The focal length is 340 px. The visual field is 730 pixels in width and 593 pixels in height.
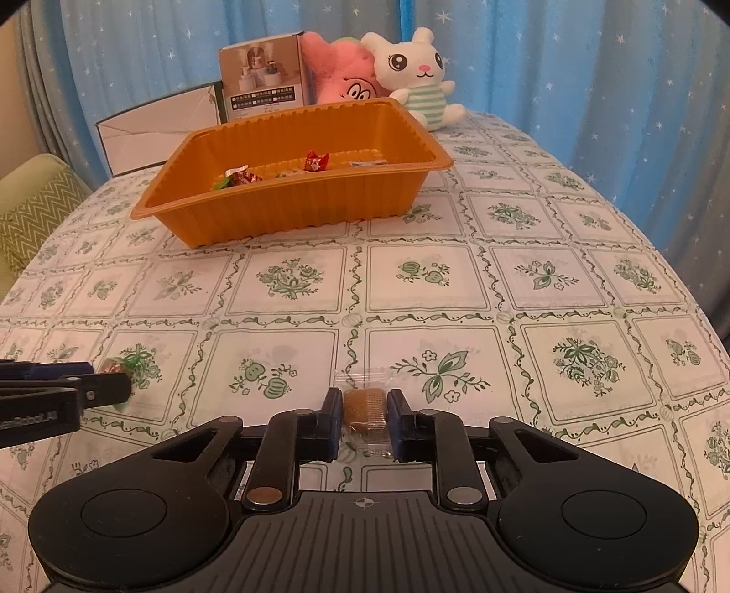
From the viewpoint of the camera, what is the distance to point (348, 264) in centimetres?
25.9

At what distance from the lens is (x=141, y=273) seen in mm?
276

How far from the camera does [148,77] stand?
69.8cm

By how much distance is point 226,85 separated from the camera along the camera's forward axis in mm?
435

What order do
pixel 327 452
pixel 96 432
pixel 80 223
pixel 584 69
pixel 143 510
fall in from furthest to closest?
pixel 584 69 > pixel 80 223 > pixel 96 432 > pixel 327 452 > pixel 143 510

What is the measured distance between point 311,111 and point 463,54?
0.424m

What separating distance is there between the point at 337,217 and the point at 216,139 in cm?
22.7

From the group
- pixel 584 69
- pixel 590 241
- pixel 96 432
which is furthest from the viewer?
pixel 584 69

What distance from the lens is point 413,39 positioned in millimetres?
423

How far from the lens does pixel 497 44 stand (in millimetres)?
514

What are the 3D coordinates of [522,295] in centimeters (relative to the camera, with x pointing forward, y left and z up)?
(22.7, -11.4, 1.4)

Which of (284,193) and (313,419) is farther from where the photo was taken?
(284,193)

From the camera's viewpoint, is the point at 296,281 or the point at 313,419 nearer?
the point at 313,419

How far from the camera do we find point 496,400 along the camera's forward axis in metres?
0.172

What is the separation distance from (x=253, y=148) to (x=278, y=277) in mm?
236

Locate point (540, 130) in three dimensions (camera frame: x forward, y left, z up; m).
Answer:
(0.644, -0.419, 0.439)

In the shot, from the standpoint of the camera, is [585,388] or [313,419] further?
[585,388]

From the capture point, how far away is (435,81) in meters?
0.431

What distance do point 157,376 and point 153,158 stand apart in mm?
508

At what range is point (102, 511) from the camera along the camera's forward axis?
4.1 cm

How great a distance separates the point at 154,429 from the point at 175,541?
0.162 m

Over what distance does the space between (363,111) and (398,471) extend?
399mm

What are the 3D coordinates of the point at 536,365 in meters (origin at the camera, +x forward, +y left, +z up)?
(0.186, -0.104, -0.030)
